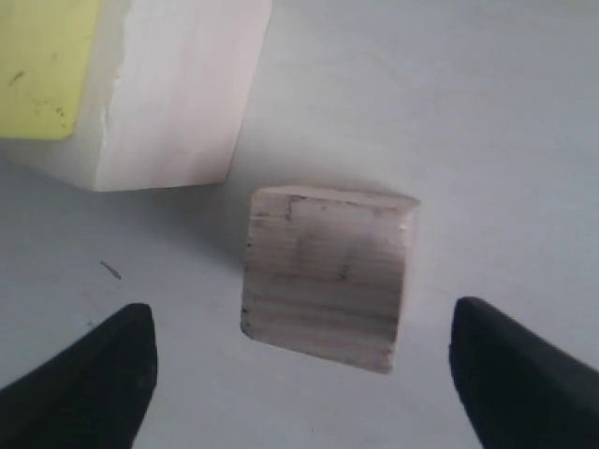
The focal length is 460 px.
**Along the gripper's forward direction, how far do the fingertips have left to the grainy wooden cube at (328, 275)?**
Around 2.5 cm to go.

